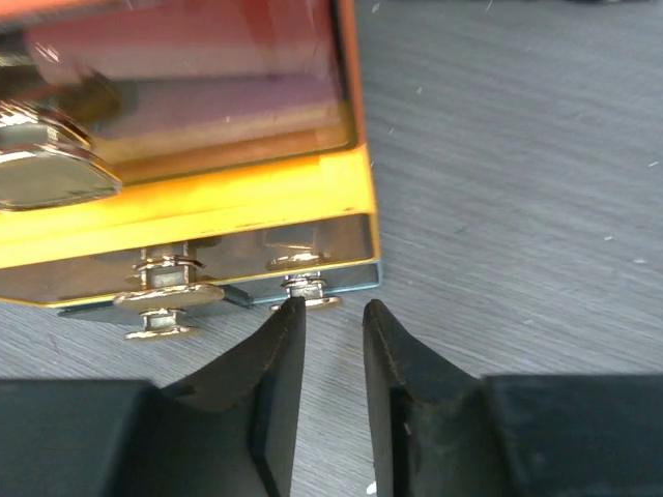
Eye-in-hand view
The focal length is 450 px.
Query: Hey, which is nearer the camera, the spot at 246,142 or the spot at 261,74?
(1) the spot at 246,142 (2) the spot at 261,74
Result: (2)
Query: The spot at 222,269 — depth?
(1) 19.0 centimetres (2) 36.1 centimetres
Result: (1)
Query: Along the viewing direction, how far away is the spot at 530,192?
(1) 27.9 centimetres (2) 52.4 centimetres
Result: (1)
